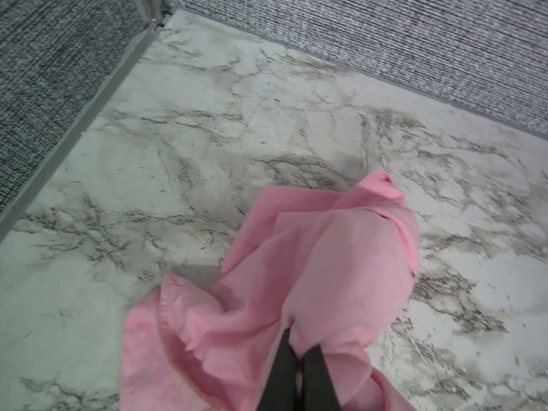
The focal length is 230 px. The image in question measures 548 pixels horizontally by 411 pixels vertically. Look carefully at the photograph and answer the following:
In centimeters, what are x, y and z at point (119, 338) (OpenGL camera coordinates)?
(-14.1, -11.5, -22.5)

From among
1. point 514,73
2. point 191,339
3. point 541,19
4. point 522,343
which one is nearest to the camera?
point 191,339

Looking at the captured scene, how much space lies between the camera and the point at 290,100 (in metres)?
0.342

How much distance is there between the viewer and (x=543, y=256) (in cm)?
27.7

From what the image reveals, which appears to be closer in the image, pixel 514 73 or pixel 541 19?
pixel 541 19

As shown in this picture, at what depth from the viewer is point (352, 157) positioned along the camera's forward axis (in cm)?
31.4

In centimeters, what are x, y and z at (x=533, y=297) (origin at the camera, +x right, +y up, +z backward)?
(33.0, -10.9, -25.6)

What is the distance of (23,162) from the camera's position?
321mm

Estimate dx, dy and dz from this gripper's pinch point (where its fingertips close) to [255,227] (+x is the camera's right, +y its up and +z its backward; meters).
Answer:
(-0.028, 0.029, -0.172)

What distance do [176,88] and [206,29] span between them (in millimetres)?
121

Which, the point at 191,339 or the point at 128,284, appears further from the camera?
the point at 128,284

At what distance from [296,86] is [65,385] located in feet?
1.323

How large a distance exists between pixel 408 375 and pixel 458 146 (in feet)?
1.036

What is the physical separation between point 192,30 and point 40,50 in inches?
7.27

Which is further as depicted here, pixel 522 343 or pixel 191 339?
pixel 522 343

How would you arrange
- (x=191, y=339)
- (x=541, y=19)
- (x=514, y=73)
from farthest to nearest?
1. (x=514, y=73)
2. (x=541, y=19)
3. (x=191, y=339)

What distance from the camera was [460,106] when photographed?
369 millimetres

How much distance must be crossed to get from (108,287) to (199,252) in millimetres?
88

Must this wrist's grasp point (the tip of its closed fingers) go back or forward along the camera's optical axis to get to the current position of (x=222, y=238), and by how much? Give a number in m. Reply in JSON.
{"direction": "forward", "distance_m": 0.171}

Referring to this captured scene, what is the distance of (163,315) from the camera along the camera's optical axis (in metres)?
0.220

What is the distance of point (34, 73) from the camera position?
0.308m

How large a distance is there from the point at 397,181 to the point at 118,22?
1.583 ft

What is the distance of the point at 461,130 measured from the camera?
34.7cm

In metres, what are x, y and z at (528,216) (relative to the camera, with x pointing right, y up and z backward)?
(0.373, -0.014, -0.298)

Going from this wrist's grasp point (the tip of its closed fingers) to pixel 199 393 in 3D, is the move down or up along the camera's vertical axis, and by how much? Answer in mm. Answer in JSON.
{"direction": "down", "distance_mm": 94}

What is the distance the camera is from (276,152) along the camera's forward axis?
12.13 inches

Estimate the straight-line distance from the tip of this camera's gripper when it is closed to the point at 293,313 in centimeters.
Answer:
1.2
